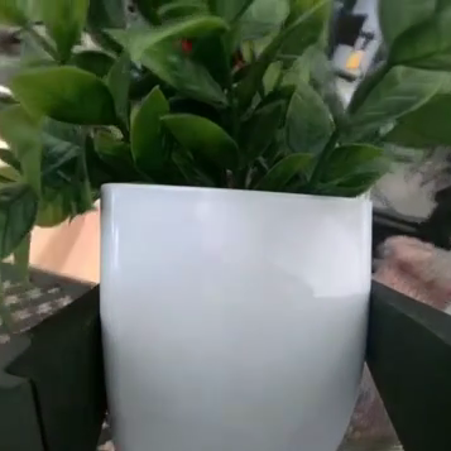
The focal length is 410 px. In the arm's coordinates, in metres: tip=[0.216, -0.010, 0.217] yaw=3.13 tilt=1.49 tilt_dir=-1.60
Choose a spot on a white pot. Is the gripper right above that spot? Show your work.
White pot: at (234, 317)
Going straight down, the gripper lands at: (243, 303)
Error right in the image ~ -0.009 m
Error up in the image ~ -0.027 m
Image right, in the arm's axes = (cos(yaw), sin(yaw)) = (cos(3.13), sin(3.13)) = (-1.000, 0.012)
Image up, in the arm's axes = (-sin(yaw), cos(yaw)) = (-0.012, -1.000)
Move = error right * image right + error up * image up = -0.009 * (-1.000, 0.012) + (-0.027) * (-0.012, -1.000) = (0.009, 0.027) m
Target = tip + move = (0.216, -0.010) + (0.009, 0.027) = (0.225, 0.017) m
Distance to move = sqrt(0.009**2 + 0.027**2) = 0.028 m
Lined up (within 0.02 m)? 0.028 >= 0.02, so no
